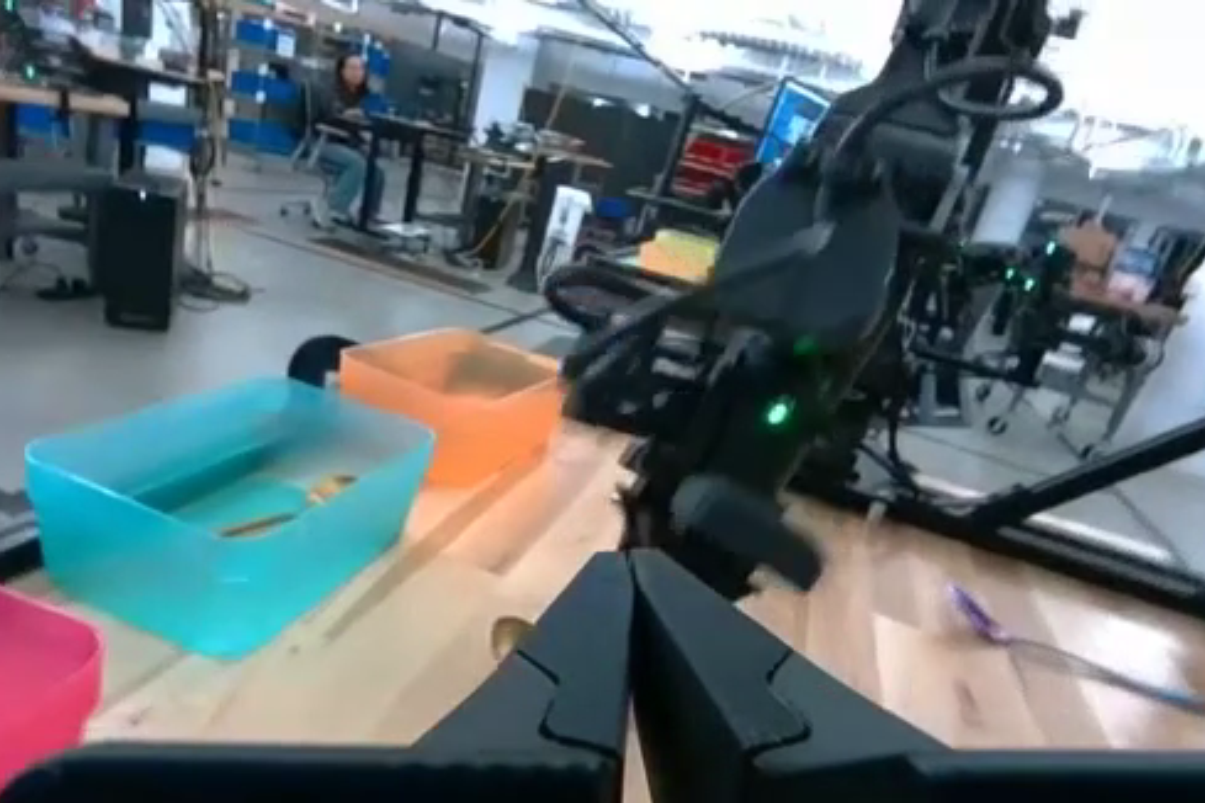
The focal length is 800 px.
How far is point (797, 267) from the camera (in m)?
0.28
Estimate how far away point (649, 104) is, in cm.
461.2
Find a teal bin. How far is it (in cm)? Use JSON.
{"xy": [220, 503], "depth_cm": 47.0}
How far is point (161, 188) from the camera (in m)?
3.35
